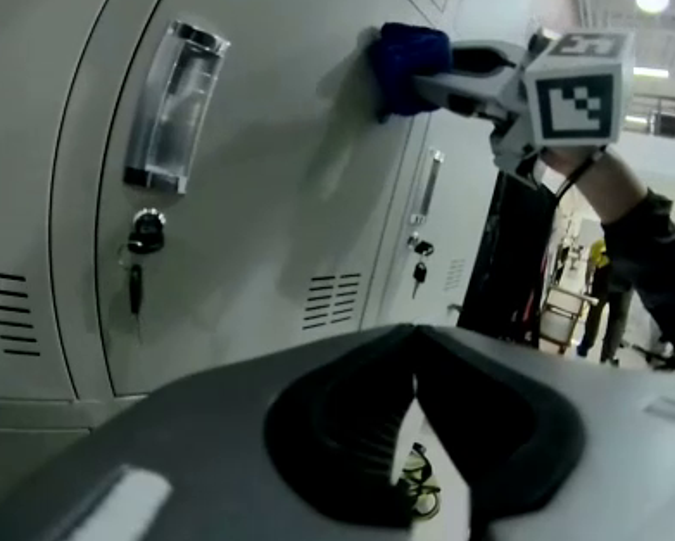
[request] I want to know how far the point at (x=280, y=57) is from the camera. [millimetres]
[reply] 158 millimeters
[request] Identify the one closer to the camera: the point at (x=251, y=284) or the point at (x=299, y=140).
[reply] the point at (x=299, y=140)
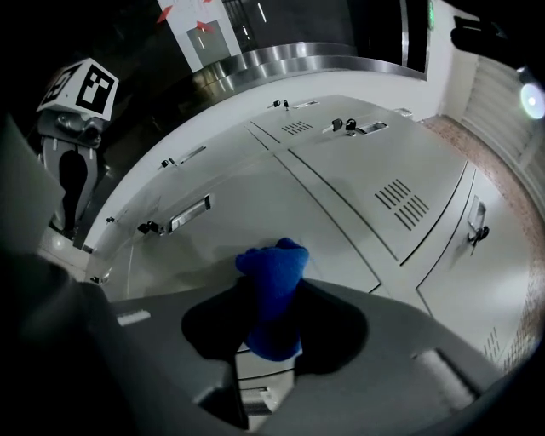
[request] I want to know how far the point at (x=286, y=227) is from the camera. [millimetres]
[reply] 154 millimeters
[request] Identify the one closer to the camera: the point at (x=324, y=189) or the point at (x=275, y=116).
[reply] the point at (x=324, y=189)
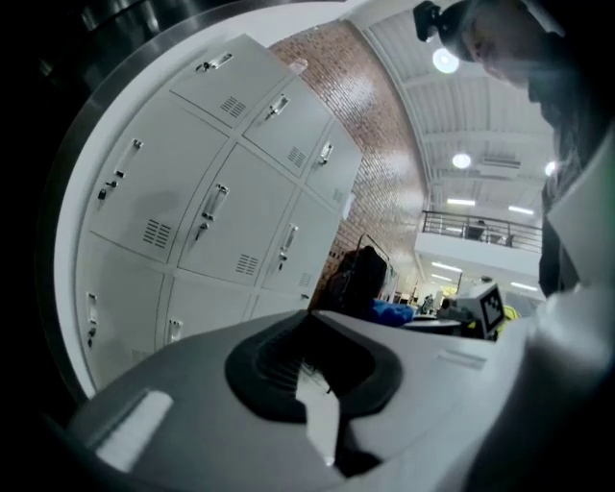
[request] I want to know how far the point at (x=407, y=260) is from the camera. [millimetres]
[reply] 2994 millimeters
[request] Identify the one closer to the camera: the point at (x=320, y=289) or the point at (x=416, y=133).
[reply] the point at (x=320, y=289)
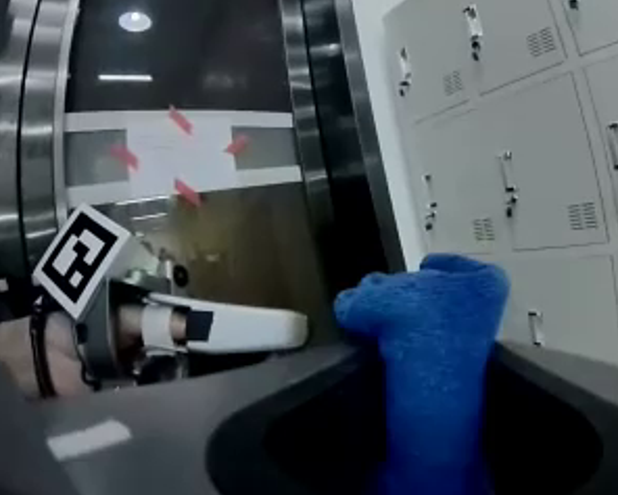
[request] I want to know how far the point at (x=287, y=370) is from the camera. [millimetres]
[reply] 92 millimeters
[request] Identify the one closer to the camera: the point at (x=435, y=109) or the point at (x=322, y=92).
[reply] the point at (x=435, y=109)
